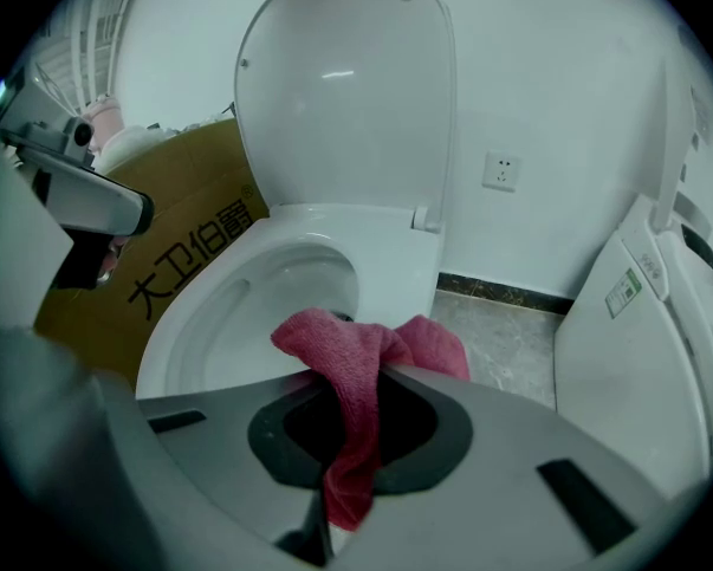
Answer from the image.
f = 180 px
1. I want to know how far the spot at x=355, y=206 is from the camera. Give it in centimetres. Return JSON.
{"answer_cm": 27.3}
2. Which is nearer in depth, the spot at x=397, y=157 or the spot at x=355, y=199? Return JSON.
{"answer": "spot at x=397, y=157"}
3. camera-to-spot at x=274, y=180 minus camera-to-spot at x=421, y=345, in centimetres? Return JSON.
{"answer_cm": 19.1}
4. Depth check: is the spot at x=513, y=284 in front of the spot at x=315, y=124 from the camera's point of view? Return JSON.
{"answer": false}
